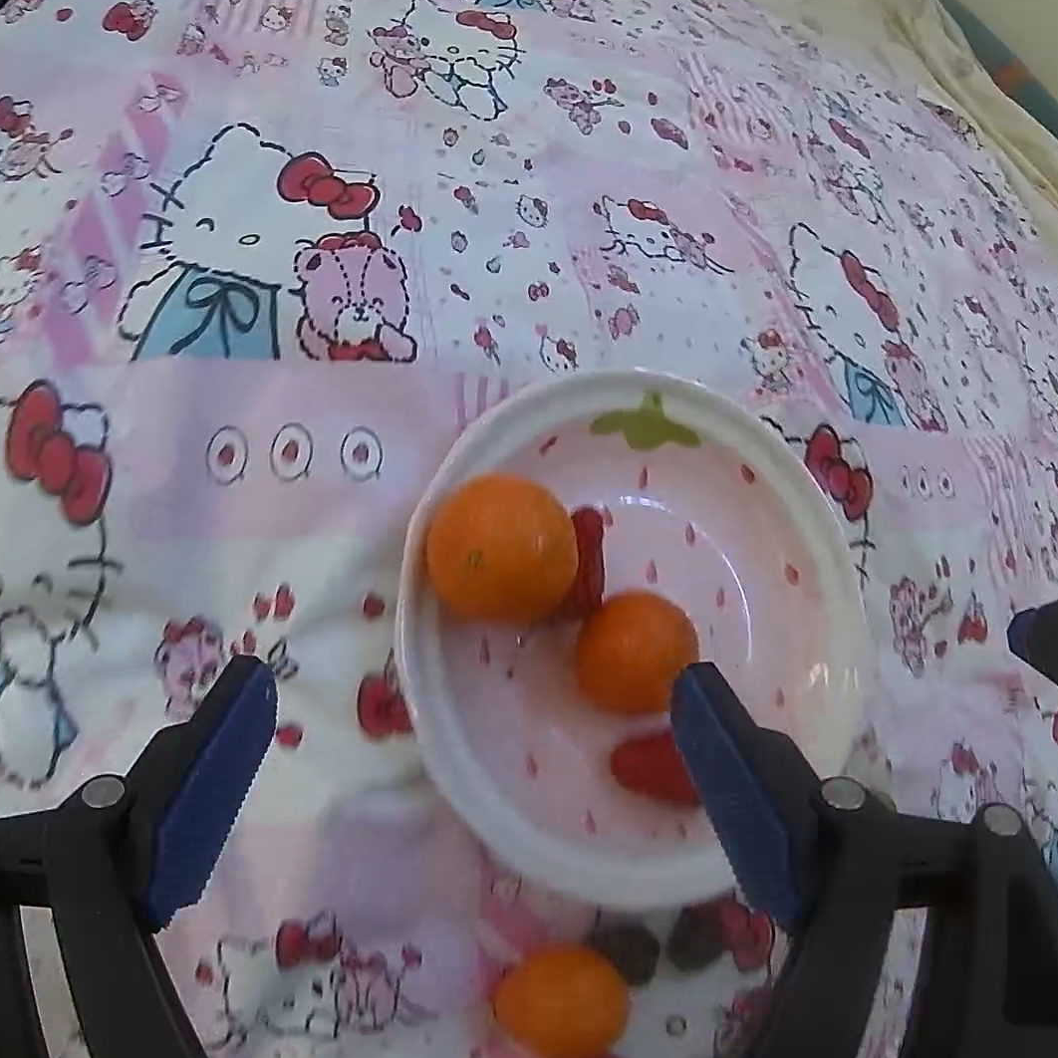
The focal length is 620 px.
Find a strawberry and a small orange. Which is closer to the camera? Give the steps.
Strawberry: at (647, 763), depth ≈ 19.5 cm
Small orange: at (503, 543), depth ≈ 17.0 cm
Depths: 17.0 < 19.5
Closer: small orange
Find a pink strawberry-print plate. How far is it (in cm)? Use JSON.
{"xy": [713, 516], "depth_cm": 24.9}
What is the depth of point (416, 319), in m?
0.217
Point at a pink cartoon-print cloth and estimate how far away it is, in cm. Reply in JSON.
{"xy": [143, 332], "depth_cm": 18.3}
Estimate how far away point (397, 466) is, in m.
0.204
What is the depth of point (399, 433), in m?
0.206
